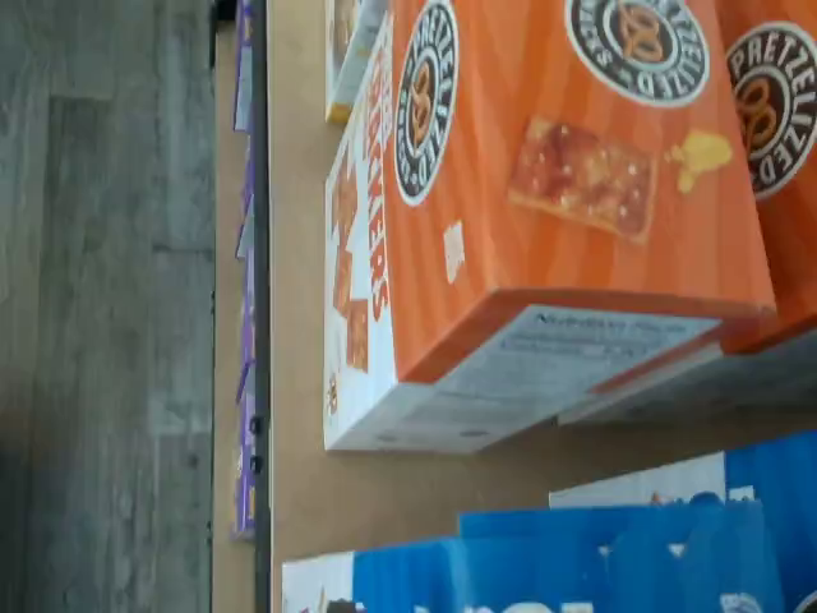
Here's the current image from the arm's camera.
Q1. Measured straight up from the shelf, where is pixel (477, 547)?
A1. Its height is 22.5 cm.

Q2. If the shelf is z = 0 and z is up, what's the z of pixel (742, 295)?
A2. It's 20.9 cm up.

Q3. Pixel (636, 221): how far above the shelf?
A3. Its height is 21.0 cm.

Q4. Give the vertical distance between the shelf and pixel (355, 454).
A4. Its height is 0.0 cm.

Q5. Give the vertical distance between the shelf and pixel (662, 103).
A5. It's 20.9 cm up.

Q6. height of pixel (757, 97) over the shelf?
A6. It's 17.0 cm up.

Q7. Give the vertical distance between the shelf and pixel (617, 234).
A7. Its height is 21.0 cm.

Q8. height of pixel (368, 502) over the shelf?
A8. Its height is 0.0 cm.

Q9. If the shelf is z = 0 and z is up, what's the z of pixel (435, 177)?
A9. It's 17.8 cm up.

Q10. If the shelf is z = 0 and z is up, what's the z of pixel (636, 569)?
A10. It's 22.8 cm up.

